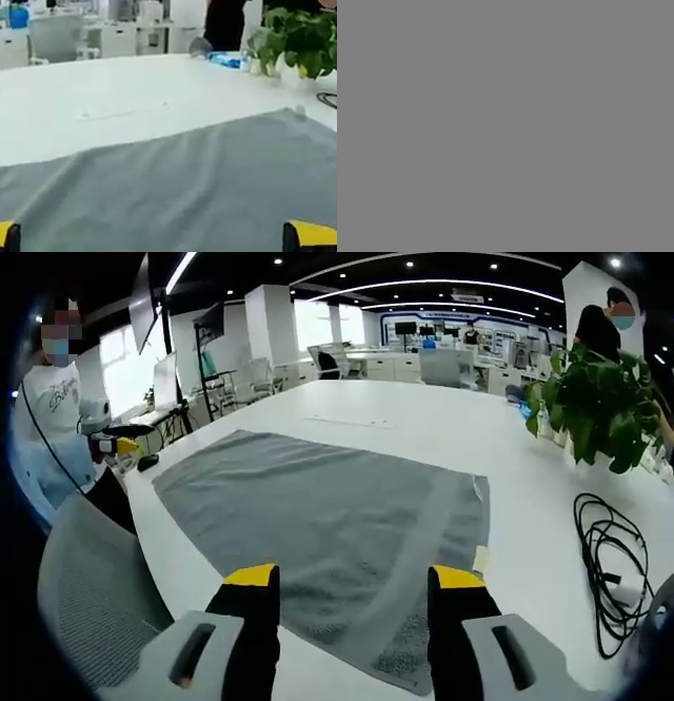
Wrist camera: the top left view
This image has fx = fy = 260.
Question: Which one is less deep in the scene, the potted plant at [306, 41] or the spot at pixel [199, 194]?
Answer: Should be the spot at pixel [199, 194].

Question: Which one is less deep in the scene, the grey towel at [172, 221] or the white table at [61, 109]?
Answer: Should be the grey towel.

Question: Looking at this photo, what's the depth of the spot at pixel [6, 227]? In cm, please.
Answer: Looks like 9 cm.

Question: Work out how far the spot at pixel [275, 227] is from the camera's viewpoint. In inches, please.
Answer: The spot at pixel [275, 227] sits about 12 in away.

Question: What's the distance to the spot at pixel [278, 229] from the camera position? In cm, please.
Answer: 29 cm from the camera.

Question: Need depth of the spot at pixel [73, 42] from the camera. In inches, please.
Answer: About 95 in from the camera.

